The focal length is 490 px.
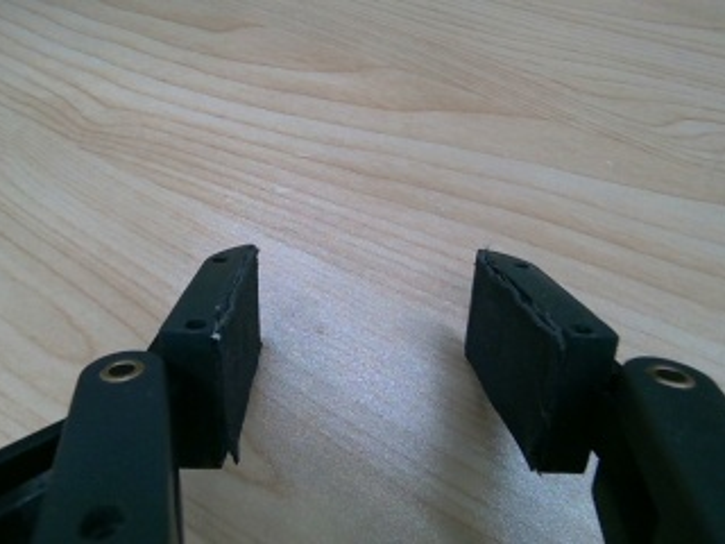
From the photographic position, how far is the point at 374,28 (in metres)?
0.183

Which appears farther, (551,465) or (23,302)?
(23,302)

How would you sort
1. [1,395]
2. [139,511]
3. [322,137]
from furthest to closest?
[322,137] → [1,395] → [139,511]

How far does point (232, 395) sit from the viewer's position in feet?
0.237

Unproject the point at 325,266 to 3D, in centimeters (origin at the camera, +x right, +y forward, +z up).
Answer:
(-0.9, 12.0, 0.1)

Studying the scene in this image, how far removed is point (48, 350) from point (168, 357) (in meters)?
0.054

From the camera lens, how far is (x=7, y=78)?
0.152 metres

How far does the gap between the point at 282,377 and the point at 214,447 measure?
0.110 ft

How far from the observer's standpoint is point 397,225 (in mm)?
129

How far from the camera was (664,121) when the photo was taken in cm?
16.2

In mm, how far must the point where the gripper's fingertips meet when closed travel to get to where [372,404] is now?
24

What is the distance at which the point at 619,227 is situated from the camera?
0.442 ft

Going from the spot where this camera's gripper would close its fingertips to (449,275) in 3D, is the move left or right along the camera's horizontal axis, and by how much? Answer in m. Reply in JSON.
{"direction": "right", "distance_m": 0.021}

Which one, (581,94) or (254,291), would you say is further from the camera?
(581,94)

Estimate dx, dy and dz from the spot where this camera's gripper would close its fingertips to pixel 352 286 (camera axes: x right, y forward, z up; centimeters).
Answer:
(-0.3, 0.5, 0.3)

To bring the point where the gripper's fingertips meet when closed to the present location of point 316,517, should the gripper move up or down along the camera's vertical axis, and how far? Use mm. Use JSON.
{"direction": "down", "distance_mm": 38}

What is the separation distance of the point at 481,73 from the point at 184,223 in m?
0.113

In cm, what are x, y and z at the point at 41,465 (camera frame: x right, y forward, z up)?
(-4.2, 6.0, -2.5)

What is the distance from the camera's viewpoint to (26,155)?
0.438ft

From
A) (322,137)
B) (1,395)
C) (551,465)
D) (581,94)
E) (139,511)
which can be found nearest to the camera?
(139,511)

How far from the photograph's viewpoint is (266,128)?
147 mm

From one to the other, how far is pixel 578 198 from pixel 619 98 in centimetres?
5.2

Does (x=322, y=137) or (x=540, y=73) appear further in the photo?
(x=540, y=73)

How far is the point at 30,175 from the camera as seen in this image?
12.9 centimetres

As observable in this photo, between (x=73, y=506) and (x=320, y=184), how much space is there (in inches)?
4.10

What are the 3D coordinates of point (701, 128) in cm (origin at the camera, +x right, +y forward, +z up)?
(10.6, 16.2, 4.5)

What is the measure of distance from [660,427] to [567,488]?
46 millimetres
